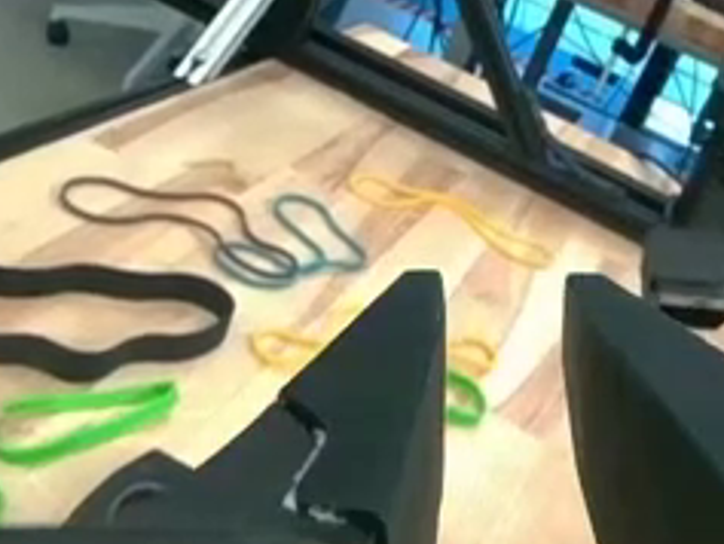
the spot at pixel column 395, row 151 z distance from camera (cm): 71.6
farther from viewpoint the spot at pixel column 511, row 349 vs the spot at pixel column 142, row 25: spot at pixel column 142, row 25
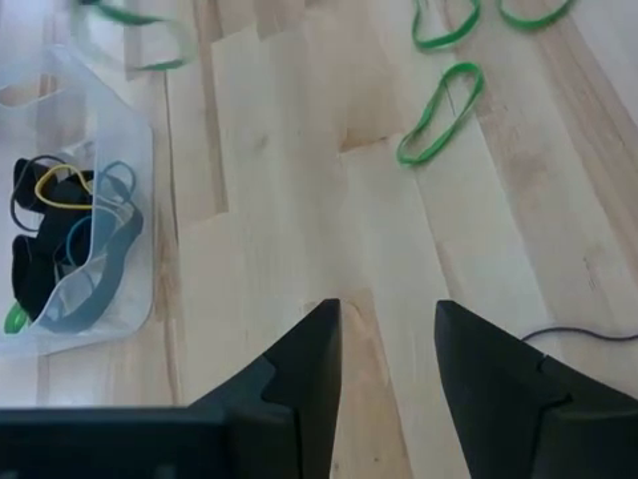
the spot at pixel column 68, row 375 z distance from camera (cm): 32.2
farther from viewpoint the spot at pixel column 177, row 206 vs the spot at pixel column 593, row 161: spot at pixel column 177, row 206
